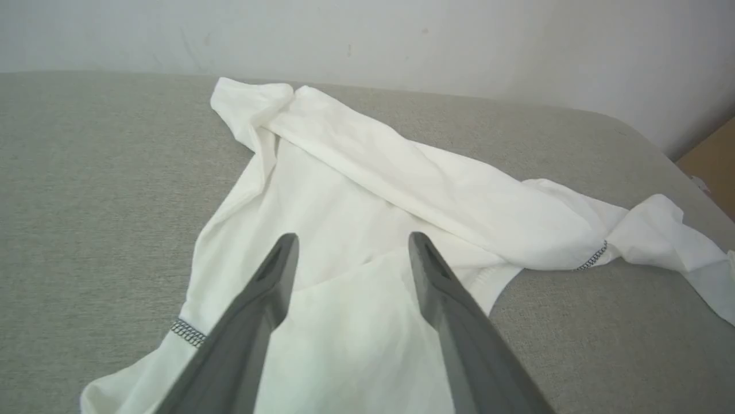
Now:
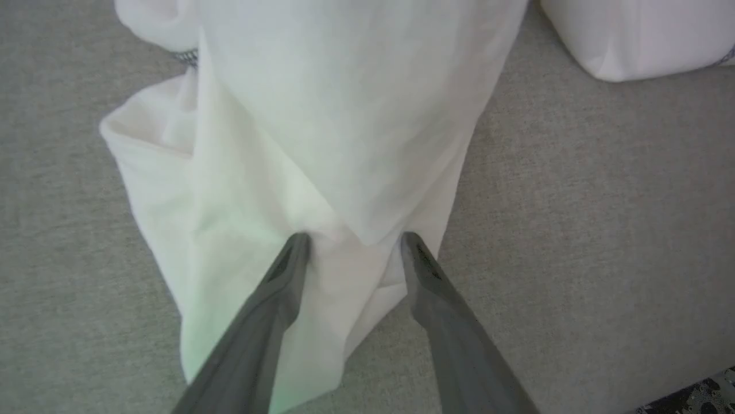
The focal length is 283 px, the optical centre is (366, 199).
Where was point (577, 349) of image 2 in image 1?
out of view
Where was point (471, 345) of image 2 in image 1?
on the gripper
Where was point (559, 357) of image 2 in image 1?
out of view
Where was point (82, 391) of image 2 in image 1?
out of view
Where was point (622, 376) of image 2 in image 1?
out of view
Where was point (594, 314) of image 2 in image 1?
out of view
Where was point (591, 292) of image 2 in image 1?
out of view
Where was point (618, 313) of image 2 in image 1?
out of view
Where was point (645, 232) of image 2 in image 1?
out of view
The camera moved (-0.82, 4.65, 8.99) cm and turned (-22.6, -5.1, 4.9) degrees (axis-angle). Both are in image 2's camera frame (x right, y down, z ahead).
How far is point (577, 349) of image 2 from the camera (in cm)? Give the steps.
Same point in image 1: out of view, so can't triangulate
Depth ≈ 11.1 cm
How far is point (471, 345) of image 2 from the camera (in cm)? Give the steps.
Same point in image 1: it moves with the camera, so can't triangulate
Depth ≈ 6.3 cm
